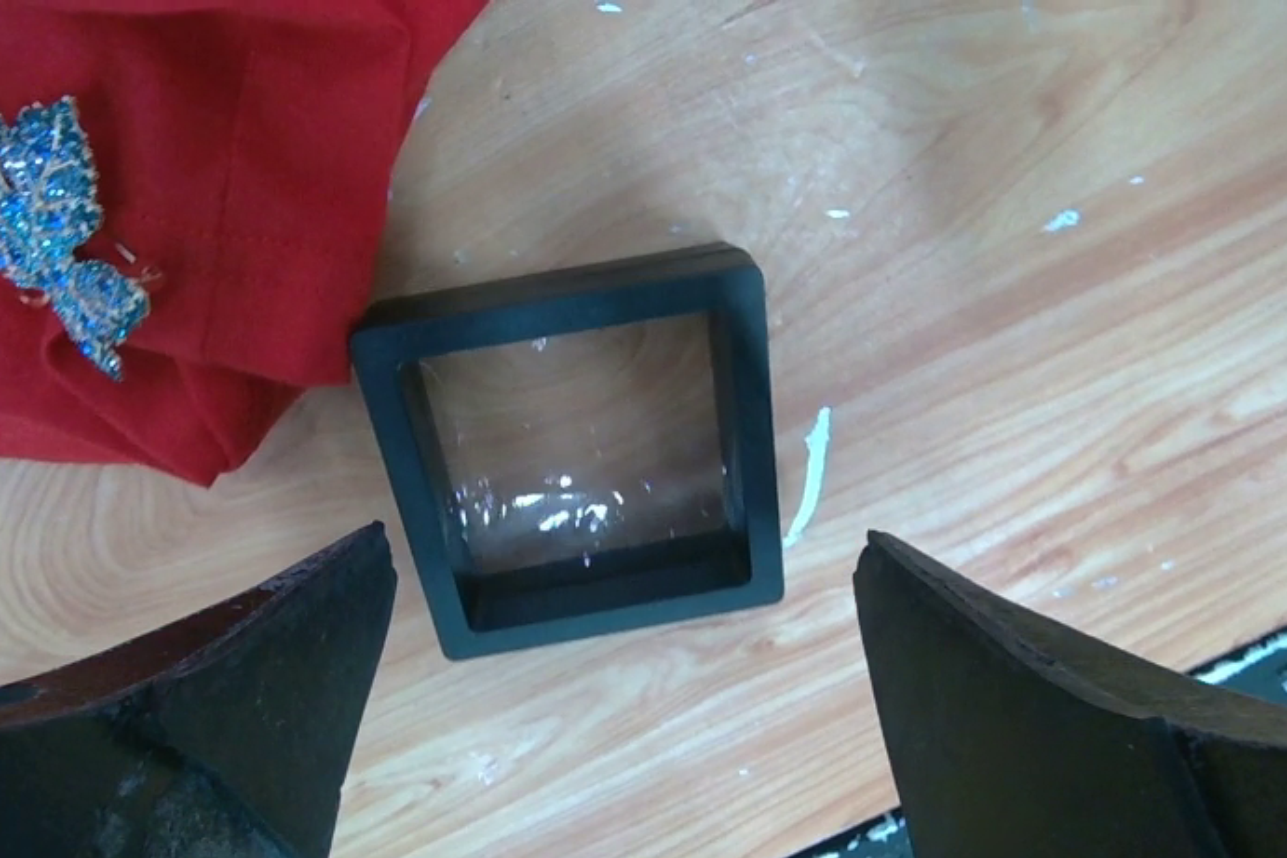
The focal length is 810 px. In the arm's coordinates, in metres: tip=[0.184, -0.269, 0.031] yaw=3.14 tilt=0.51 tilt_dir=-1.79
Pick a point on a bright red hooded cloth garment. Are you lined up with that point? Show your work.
Bright red hooded cloth garment: pixel (246, 97)
Where the gripper would land: (611, 496)
Gap right in the image ≈ -0.055 m
Gap up in the image ≈ 0.076 m
Image right, in the arm's axes = (cos(yaw), sin(yaw)) = (cos(3.14), sin(3.14)) = (-1.000, 0.002)
Image up, in the arm's axes = (-sin(yaw), cos(yaw)) = (-0.002, -1.000)
Move = gap right × image right + gap up × image up = -0.055 × (-1.000, 0.002) + 0.076 × (-0.002, -1.000) = (0.055, -0.076) m
New position = tip + move = (0.184, -0.269) + (0.055, -0.076) = (0.239, -0.345) m
Distance to move = √(0.055² + (-0.076)²) = 0.094 m
Lined up (within 0.02 m)? 0.094 ≥ 0.02, so no
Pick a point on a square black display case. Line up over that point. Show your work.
Square black display case: pixel (706, 572)
Where the gripper would land: (611, 496)
Gap right in the image ≈ 0.018 m
Gap up in the image ≈ -0.012 m
Image right, in the arm's axes = (cos(yaw), sin(yaw)) = (cos(3.14), sin(3.14)) = (-1.000, 0.002)
Image up, in the arm's axes = (-sin(yaw), cos(yaw)) = (-0.002, -1.000)
Move = gap right × image right + gap up × image up = 0.018 × (-1.000, 0.002) + (-0.012) × (-0.002, -1.000) = (-0.018, 0.012) m
New position = tip + move = (0.184, -0.269) + (-0.018, 0.012) = (0.166, -0.257) m
Distance to move = √((-0.018)² + 0.012²) = 0.022 m
Lined up to begin with (within 0.02 m)? 0.022 ≥ 0.02, so no
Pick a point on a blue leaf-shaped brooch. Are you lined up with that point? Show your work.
Blue leaf-shaped brooch: pixel (27, 175)
Where the gripper would land: (611, 496)
Gap right in the image ≈ -0.083 m
Gap up in the image ≈ 0.066 m
Image right, in the arm's axes = (cos(yaw), sin(yaw)) = (cos(3.14), sin(3.14)) = (-1.000, 0.002)
Image up, in the arm's axes = (-sin(yaw), cos(yaw)) = (-0.002, -1.000)
Move = gap right × image right + gap up × image up = -0.083 × (-1.000, 0.002) + 0.066 × (-0.002, -1.000) = (0.083, -0.066) m
New position = tip + move = (0.184, -0.269) + (0.083, -0.066) = (0.267, -0.335) m
Distance to move = √(0.083² + (-0.066)²) = 0.106 m
Lined up (within 0.02 m)? 0.106 ≥ 0.02, so no
